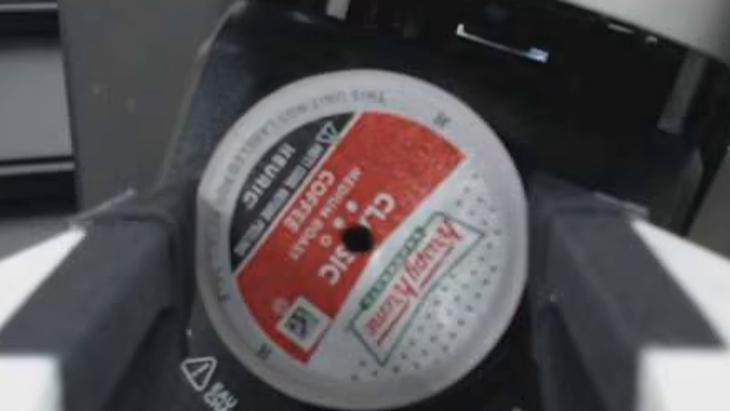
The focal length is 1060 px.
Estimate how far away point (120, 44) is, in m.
0.272
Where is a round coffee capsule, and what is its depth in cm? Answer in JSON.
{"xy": [363, 213], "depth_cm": 12.0}
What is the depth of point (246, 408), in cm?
18.2
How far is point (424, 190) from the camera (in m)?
0.120
